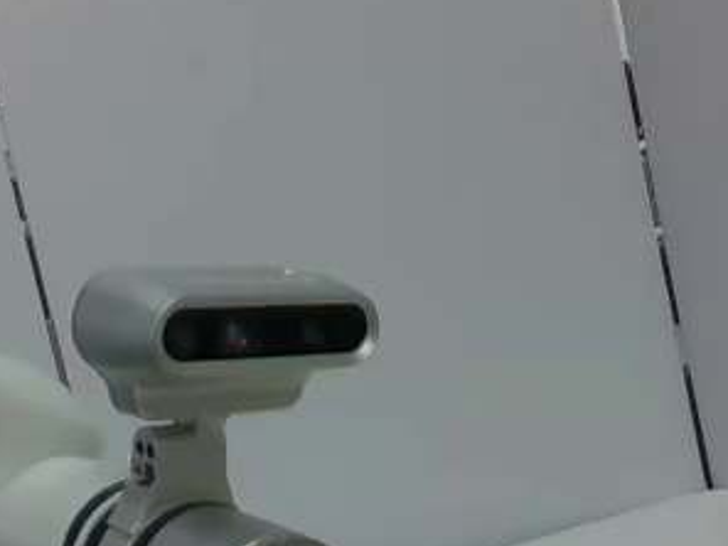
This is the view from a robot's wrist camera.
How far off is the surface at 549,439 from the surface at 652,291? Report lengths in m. 0.122
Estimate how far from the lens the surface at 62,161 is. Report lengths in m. 0.880
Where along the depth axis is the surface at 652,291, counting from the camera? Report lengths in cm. 100.4
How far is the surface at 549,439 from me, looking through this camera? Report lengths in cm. 98.1
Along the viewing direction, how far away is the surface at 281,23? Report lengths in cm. 92.2
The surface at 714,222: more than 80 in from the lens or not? No
